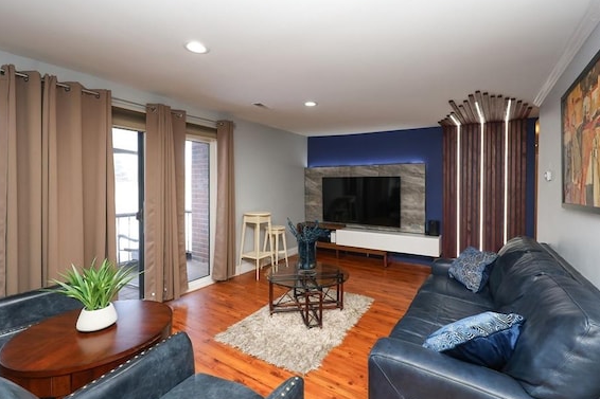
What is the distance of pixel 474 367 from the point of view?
3.98 feet

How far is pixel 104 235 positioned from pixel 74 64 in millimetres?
1482

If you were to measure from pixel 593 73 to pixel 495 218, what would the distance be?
323 centimetres

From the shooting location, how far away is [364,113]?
155 inches

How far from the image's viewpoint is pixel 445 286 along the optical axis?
2.57 meters

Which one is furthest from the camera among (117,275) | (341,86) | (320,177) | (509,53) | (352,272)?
(320,177)

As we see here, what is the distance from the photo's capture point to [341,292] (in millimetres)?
3090

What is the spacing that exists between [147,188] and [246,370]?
82.3 inches

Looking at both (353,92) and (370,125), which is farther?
(370,125)

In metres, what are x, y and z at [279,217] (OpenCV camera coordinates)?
(-0.36, 0.31, 5.26)

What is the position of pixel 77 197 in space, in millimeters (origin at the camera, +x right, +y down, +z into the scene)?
(-1901, -21, 2549)

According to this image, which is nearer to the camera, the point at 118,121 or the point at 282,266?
the point at 118,121

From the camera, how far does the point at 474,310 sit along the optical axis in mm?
2113

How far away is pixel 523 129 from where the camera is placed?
4114 mm

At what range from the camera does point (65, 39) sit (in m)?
2.01

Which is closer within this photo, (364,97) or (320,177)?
(364,97)

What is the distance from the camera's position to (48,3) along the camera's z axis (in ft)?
5.24

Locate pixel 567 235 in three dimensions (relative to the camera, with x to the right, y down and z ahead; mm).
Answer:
(1953, 261, 2147)

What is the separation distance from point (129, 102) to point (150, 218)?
1.21 metres

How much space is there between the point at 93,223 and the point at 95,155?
632mm

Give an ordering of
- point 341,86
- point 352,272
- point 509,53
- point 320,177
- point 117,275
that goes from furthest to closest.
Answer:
point 320,177 → point 352,272 → point 341,86 → point 509,53 → point 117,275

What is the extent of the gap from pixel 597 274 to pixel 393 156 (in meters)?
3.70

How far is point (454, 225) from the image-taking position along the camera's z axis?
4659 mm
